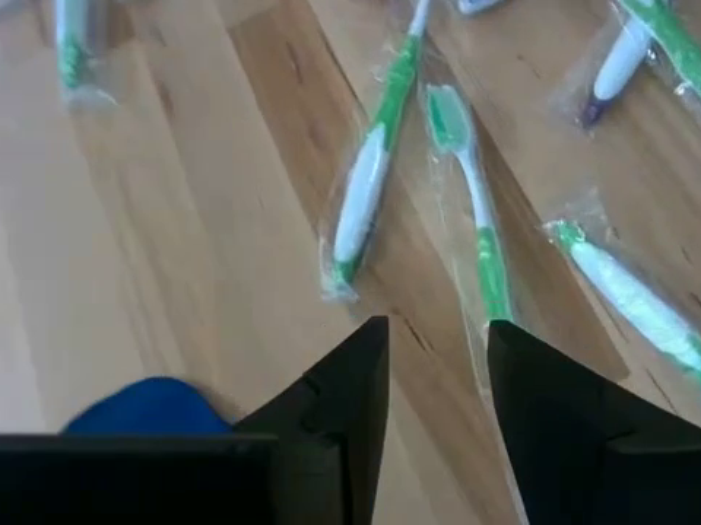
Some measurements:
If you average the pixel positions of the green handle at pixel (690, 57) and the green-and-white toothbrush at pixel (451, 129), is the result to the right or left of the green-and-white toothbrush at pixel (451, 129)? right
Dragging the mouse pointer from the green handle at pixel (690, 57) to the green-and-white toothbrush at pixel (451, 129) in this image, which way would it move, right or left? left
